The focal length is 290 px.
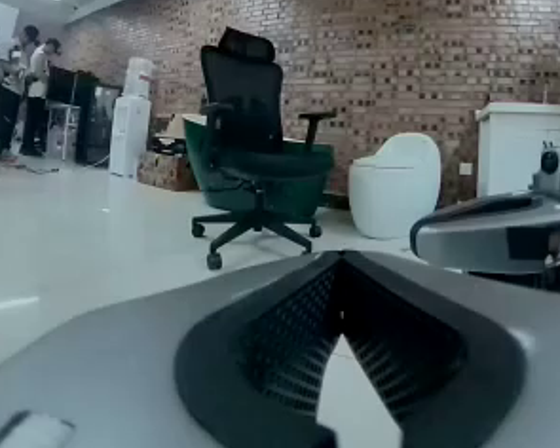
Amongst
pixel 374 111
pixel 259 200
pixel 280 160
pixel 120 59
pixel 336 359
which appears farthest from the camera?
pixel 120 59

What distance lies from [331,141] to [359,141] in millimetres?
237

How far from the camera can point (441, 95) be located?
5.601 feet

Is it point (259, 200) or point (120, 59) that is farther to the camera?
point (120, 59)

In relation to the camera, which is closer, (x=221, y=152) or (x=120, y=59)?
(x=221, y=152)

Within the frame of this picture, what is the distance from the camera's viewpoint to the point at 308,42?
6.868ft

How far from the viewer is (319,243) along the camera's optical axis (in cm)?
151.8

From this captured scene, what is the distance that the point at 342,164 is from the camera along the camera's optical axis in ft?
7.196

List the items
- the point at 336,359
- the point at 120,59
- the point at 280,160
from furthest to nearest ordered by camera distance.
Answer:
the point at 120,59, the point at 280,160, the point at 336,359

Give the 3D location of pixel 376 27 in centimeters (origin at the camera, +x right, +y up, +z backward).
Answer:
(73.1, 152.1, -179.2)

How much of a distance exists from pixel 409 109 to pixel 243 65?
49.24 inches

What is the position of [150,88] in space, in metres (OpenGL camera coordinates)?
(-1.559, 1.446, -3.026)

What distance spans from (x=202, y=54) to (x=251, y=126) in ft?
1.504

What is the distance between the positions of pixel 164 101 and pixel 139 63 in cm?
49.9

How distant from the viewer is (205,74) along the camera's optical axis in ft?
4.321

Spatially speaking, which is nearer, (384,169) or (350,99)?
(384,169)

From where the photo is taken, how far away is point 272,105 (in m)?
1.518

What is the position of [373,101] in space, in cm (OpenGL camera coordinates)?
(69.8, 91.2, -196.0)

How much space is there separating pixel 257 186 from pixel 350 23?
1.649 m

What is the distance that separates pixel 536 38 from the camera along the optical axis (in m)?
1.241

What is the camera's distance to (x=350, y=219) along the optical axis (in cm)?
198.1

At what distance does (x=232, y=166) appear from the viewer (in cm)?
108.6

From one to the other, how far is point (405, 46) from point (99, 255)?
2.290 meters
